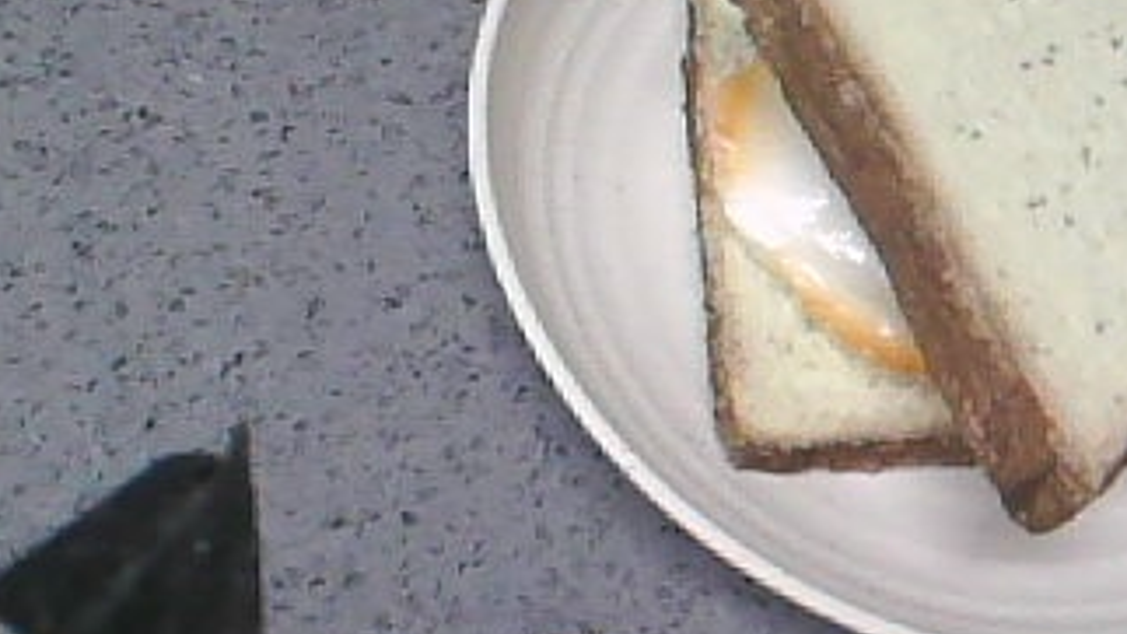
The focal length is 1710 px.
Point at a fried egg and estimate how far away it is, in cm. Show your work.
Position in the image: (785, 204)
Edges: (713, 86), (875, 361)
Span in pixels = √((875 − 713)² + (361 − 86)²) = 319 px
Physical span ≈ 5.8 cm
Depth = focal length × physical span / span in pixels = 1710 × 5.8 / 319 = 31.1 cm
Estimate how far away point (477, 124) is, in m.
0.29
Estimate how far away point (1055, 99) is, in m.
0.28
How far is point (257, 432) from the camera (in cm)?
28.4
